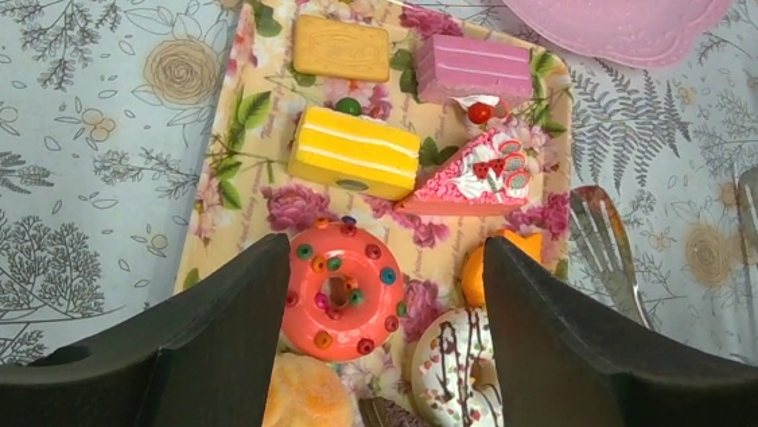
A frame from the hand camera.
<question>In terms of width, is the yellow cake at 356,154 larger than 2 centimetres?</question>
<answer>yes</answer>
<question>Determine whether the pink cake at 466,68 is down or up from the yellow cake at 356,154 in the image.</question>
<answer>up</answer>
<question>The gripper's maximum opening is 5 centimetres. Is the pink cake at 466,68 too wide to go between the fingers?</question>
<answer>no</answer>
